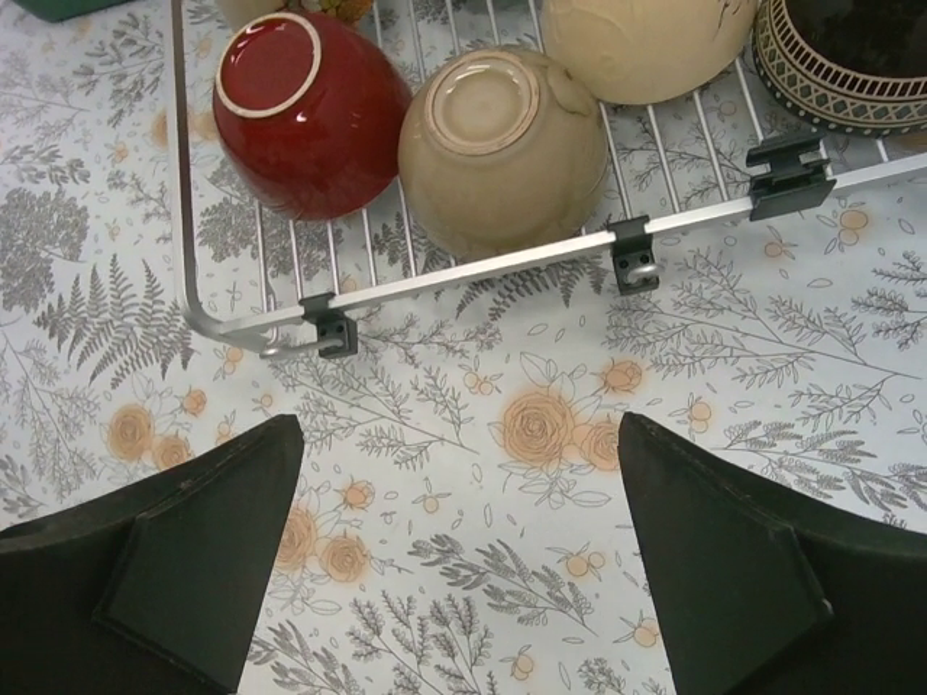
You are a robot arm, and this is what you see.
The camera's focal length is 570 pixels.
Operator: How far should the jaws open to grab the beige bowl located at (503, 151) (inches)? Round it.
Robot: 4 inches
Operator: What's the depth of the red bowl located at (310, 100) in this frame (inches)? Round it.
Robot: 11 inches
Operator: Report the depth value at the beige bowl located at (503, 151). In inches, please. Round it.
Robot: 10 inches
